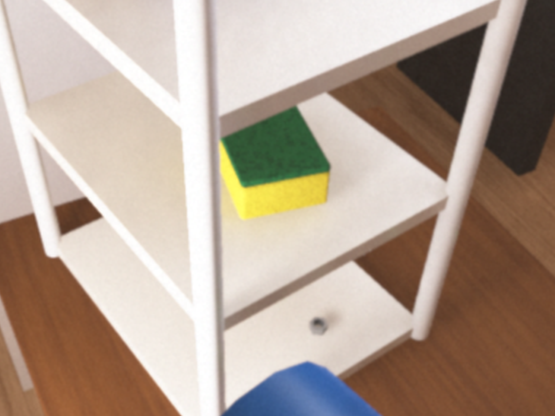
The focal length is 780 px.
Q1. How far is the surface at (133,297) beyond the sponge at pixel (275,165) as seen from the camera?
A1. Roughly 6.7 in.

Q2. Measure the sponge at pixel (275,165) to the surface at (165,377), straight line.
A2. About 9.2 in.

Q3. What depth does the camera see the surface at (189,371) at?
A3. About 27.7 in.

